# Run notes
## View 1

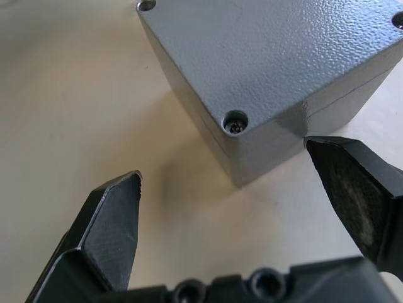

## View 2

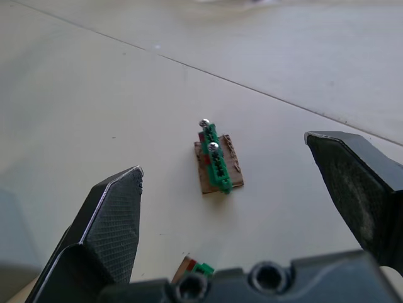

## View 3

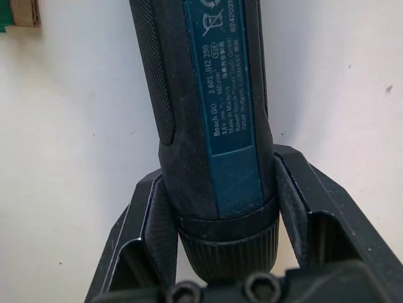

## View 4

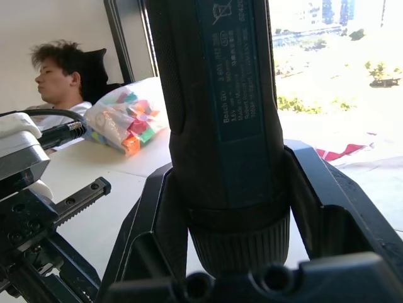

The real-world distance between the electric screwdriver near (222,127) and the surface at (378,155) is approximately 16.1 inches.
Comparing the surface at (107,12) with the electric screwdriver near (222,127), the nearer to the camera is the electric screwdriver near (222,127).
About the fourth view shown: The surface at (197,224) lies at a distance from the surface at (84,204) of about 5.0 inches.
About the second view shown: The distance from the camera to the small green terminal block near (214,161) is 5.9 inches.
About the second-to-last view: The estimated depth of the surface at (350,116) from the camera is 3.9 inches.
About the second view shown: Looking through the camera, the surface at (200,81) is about 7.8 inches away.
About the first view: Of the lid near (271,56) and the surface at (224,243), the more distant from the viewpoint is the surface at (224,243).
